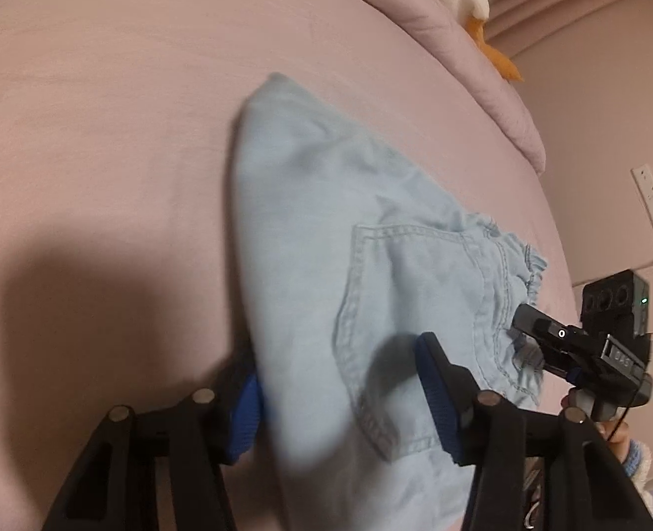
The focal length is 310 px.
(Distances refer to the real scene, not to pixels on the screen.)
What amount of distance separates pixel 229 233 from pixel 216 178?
0.082ft

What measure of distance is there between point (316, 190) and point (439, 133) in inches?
9.77

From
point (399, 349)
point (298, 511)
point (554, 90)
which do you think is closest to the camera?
point (298, 511)

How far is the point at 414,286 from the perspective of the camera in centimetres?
14.2

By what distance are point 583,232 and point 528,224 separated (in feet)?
2.613

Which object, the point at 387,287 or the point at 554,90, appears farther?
the point at 554,90

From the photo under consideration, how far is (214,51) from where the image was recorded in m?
0.143

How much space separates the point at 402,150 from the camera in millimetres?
235

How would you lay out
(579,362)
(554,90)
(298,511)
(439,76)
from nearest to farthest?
(298,511) → (579,362) → (439,76) → (554,90)

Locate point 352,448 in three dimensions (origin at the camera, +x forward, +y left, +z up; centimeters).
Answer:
(10.2, -0.9, -7.0)

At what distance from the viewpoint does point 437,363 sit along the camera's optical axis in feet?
0.317

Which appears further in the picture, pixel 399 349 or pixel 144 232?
pixel 399 349

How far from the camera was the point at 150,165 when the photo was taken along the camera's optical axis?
10.4 cm

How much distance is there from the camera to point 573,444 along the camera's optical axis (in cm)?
4.8

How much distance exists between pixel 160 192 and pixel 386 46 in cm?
34.8

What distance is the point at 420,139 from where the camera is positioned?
10.51 inches

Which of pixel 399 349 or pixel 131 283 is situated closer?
pixel 131 283

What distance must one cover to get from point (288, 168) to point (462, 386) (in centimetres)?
10.7

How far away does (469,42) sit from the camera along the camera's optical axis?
0.441 metres

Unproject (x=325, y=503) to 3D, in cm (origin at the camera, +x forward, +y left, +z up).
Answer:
(8.9, 0.2, -8.9)

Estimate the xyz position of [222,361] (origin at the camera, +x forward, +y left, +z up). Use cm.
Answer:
(10.4, 3.9, -3.5)

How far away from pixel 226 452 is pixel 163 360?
4.2cm

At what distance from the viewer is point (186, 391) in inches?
3.61
